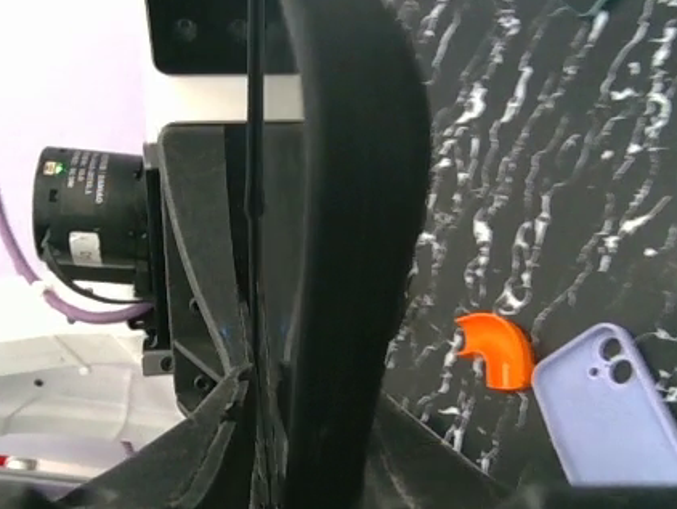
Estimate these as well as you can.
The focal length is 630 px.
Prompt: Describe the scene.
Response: Black gripper parts fill much of the view, with a round black camera-like device and a purple cable at the left. Below is a black surface with white marble-like streaks. A curved orange piece and a lavender phone case lie on it.

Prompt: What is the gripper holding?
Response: Nothing that can be seen.

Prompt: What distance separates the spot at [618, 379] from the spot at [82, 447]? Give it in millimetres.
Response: 689 millimeters

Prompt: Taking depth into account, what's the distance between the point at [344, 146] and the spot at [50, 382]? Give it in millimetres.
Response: 473 millimeters

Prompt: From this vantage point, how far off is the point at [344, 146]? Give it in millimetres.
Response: 59 millimeters

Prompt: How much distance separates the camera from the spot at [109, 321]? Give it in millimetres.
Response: 352 millimeters

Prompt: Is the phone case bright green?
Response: No, it's lavender.

